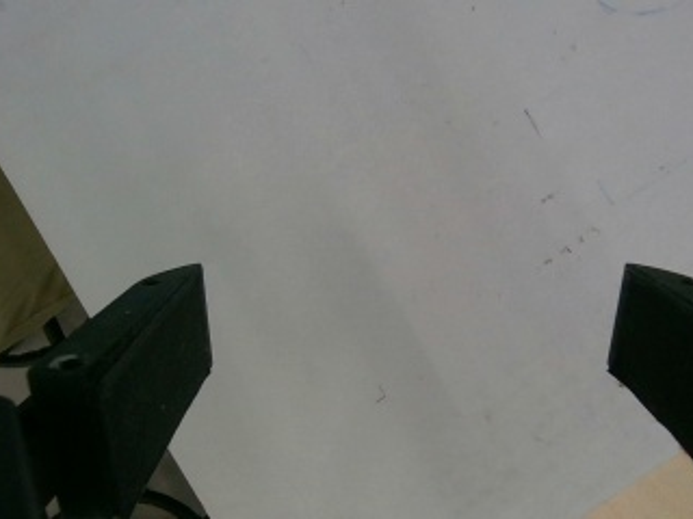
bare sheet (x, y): [395, 217]
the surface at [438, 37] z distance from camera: 0.235 meters
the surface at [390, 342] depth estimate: 0.229 meters
